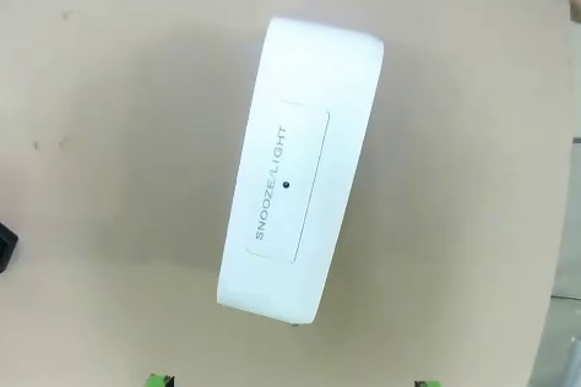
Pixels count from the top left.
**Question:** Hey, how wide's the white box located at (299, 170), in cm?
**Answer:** I'd put it at 4.7 centimeters.

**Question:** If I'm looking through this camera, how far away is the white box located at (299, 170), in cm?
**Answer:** About 17.6 centimeters from the camera.

